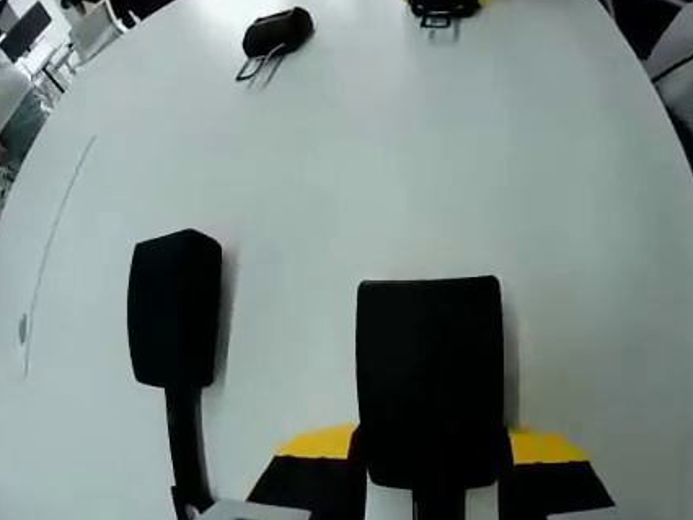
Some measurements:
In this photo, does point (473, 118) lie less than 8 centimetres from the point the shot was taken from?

No

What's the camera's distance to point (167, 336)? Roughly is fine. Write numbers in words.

Fourteen centimetres

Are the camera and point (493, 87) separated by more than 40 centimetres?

No

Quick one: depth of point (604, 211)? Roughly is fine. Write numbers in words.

Thirteen centimetres

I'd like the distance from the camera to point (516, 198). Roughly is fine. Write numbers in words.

Fourteen centimetres

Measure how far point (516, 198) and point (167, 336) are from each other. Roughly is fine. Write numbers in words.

Eighteen centimetres

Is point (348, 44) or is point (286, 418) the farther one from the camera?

Point (348, 44)

